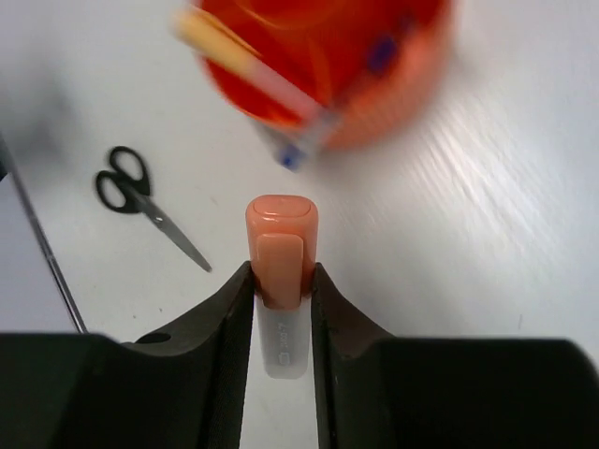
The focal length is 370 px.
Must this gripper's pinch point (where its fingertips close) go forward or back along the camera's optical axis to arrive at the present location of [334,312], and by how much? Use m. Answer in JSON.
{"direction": "back", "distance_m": 0.056}

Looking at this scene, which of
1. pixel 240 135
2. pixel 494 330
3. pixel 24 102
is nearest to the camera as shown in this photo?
pixel 494 330

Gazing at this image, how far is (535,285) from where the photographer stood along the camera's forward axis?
0.24 meters

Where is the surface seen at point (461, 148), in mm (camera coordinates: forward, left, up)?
(253, -112, 57)

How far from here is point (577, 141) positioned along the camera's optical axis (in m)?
0.23

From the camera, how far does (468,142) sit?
0.25m

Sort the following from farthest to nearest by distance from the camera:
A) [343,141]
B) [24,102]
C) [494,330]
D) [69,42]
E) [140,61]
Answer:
[24,102] > [69,42] > [140,61] > [343,141] > [494,330]

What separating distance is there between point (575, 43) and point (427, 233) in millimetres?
148

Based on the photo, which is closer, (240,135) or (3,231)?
(240,135)

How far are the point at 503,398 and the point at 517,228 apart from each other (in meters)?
0.25

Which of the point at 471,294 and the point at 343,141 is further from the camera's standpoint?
the point at 343,141

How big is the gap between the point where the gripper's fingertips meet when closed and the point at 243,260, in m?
0.17

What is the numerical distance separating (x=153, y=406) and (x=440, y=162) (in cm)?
24.9

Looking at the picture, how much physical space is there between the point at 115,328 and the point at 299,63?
0.32 meters

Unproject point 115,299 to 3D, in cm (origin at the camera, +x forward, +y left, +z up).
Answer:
(37.3, 18.9, -7.1)

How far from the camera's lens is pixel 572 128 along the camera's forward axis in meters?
0.23

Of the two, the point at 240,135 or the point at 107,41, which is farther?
the point at 107,41

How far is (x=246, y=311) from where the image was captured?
0.376 ft

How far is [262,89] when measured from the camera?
208 millimetres

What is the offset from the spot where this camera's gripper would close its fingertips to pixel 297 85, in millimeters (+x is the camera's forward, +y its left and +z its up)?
(54, -5, 97)

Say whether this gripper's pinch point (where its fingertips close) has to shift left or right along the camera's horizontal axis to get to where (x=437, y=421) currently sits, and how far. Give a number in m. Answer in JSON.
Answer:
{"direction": "right", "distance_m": 0.017}

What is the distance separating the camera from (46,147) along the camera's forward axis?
16.00 inches

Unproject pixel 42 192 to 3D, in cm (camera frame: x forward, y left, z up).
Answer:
(41.1, 29.1, 4.3)

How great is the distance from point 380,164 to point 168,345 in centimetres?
23.3

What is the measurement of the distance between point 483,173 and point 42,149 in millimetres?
449

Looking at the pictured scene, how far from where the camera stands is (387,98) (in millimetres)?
199

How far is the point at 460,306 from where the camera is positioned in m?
0.26
